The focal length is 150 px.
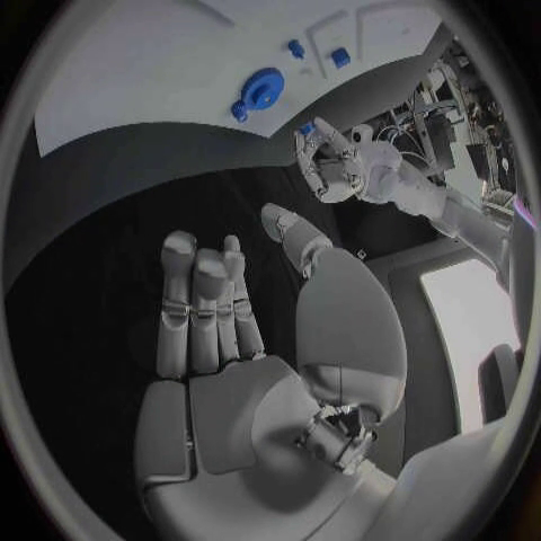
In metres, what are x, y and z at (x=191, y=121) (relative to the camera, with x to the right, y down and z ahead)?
(-0.098, -0.154, 0.148)

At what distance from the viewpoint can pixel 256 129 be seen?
0.252m

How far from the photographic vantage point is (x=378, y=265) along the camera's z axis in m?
2.256

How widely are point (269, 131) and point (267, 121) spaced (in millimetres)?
43

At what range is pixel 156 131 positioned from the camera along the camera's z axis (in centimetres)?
12.9

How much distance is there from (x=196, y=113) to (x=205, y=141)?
80mm

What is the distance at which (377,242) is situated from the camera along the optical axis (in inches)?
89.39

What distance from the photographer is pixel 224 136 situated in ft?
0.772

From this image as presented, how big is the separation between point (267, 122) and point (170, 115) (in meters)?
0.193

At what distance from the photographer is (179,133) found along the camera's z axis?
0.532 ft

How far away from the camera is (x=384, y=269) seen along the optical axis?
2084 millimetres

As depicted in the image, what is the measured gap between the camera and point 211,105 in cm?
14.2

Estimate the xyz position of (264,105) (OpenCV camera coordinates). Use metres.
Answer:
(-0.003, -0.183, 0.166)

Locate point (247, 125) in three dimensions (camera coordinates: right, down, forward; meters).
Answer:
(-0.035, -0.206, 0.227)

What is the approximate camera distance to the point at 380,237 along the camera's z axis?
218.7 cm
